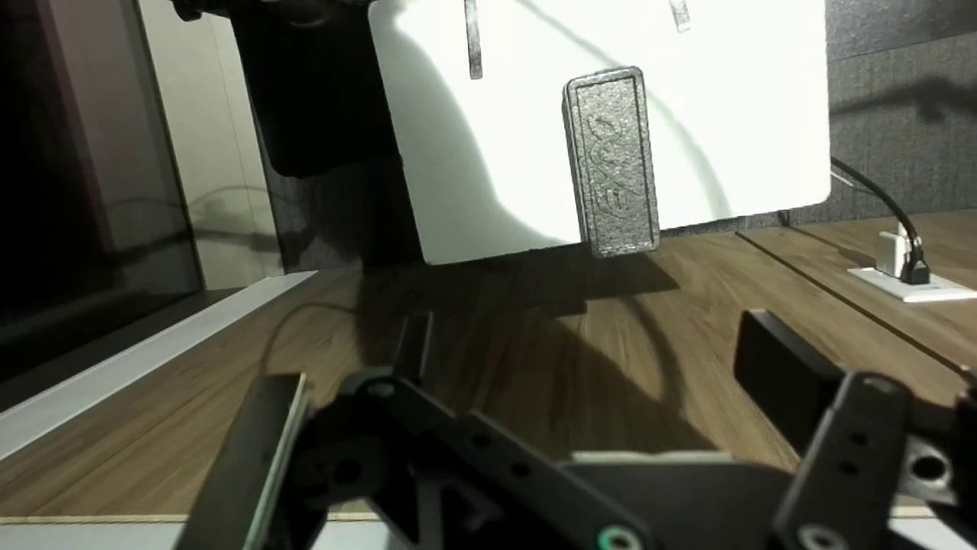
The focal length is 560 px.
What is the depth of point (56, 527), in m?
0.444
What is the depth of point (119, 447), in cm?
57.6
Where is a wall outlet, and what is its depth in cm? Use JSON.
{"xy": [939, 292], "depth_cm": 66.9}
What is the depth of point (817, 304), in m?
0.688
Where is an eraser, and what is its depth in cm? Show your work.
Pixel: (615, 165)
Edges: (600, 71), (623, 254)
Span in pixels = sqrt((623 - 600)**2 + (254 - 71)**2) = 184 px
True span ~ 13.2 cm
Distance from the camera = focal length * true span / span in pixels = 560 * 13.2 / 184 = 40.2 cm
